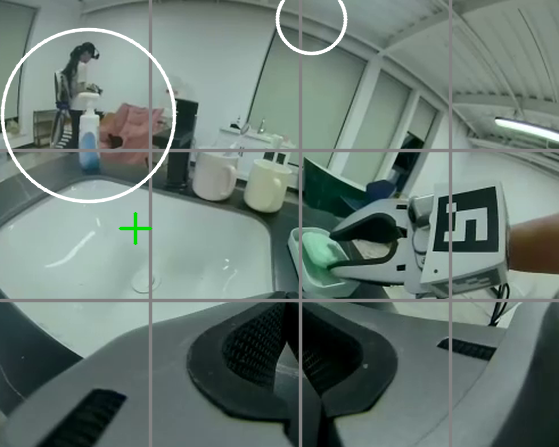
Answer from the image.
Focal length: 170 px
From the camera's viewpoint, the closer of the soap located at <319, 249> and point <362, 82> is the soap located at <319, 249>.
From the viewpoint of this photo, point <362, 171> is 2.89 m away.
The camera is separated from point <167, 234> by 0.32 m.
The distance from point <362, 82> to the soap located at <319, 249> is 3.15 m.
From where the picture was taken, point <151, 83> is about 1.80 m away.
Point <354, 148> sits 2.66 m from the camera.
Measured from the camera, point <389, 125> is 2.45 m away.
